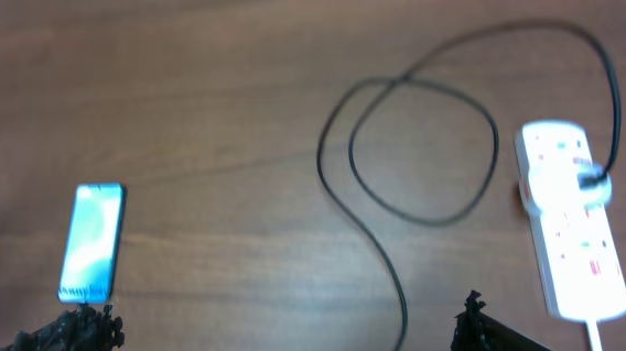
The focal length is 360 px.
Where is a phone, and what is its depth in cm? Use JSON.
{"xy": [97, 210], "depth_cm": 48.9}
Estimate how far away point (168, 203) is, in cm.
48.2
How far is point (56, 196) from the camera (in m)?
0.519
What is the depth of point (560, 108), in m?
0.421
